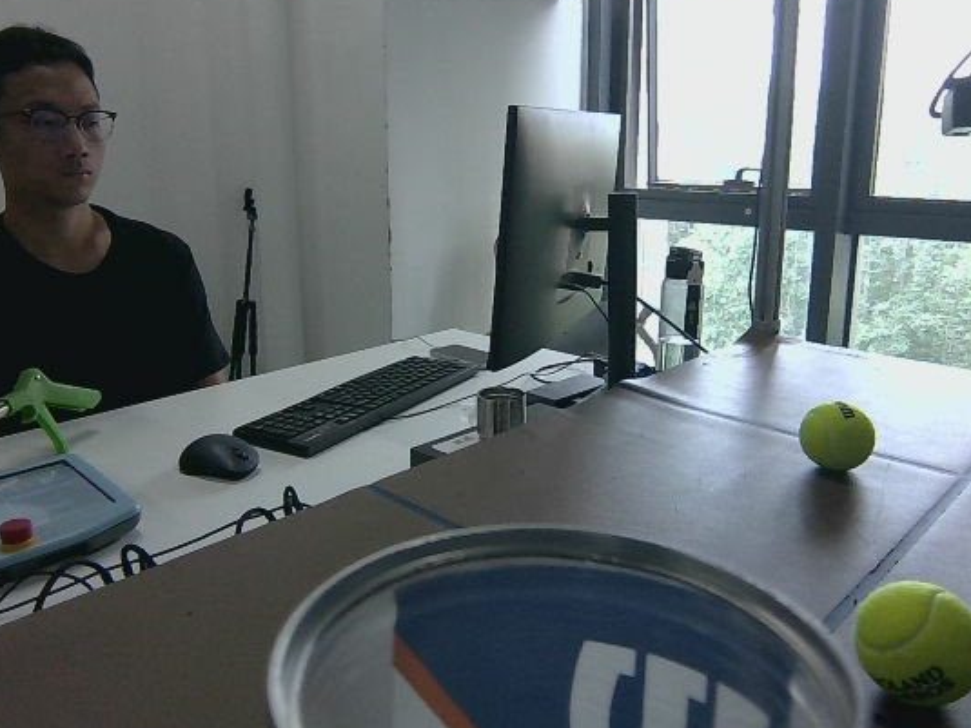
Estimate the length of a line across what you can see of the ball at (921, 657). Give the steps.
True size ≈ 6.3 cm
Endpoints: (921, 583), (921, 703)
Size in the image = 703 − 583 = 120 px
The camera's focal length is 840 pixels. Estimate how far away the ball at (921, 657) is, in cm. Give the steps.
Depth = focal length × true size ÷ size in the image = 840 × 6.3 ÷ 120 = 44.1 cm
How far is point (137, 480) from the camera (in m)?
1.05
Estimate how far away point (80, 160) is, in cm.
125.5
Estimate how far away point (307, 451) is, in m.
1.12
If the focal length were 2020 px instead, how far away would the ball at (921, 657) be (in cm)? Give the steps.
Depth = focal length × true size ÷ size in the image = 2020 × 6.3 ÷ 120 = 106.0 cm
